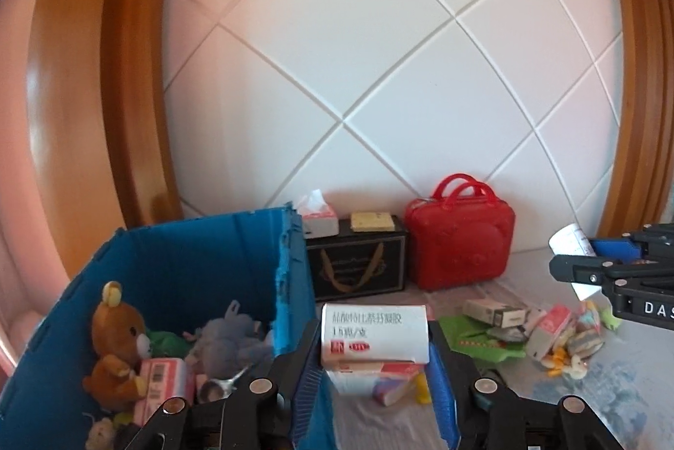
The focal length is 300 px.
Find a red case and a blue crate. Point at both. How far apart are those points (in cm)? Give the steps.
Red case: at (459, 236), depth: about 71.7 cm
Blue crate: at (180, 271), depth: about 54.4 cm
Offset across the image: about 62.9 cm
Depth offset = 71.7 - 54.4 = 17.3 cm
Straight-line distance = sqrt(offset across the image^2 + depth offset^2) = sqrt(62.9^2 + 17.3^2) = 65.2 cm
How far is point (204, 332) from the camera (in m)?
0.402
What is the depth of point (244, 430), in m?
0.058
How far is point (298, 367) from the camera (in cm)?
8.6
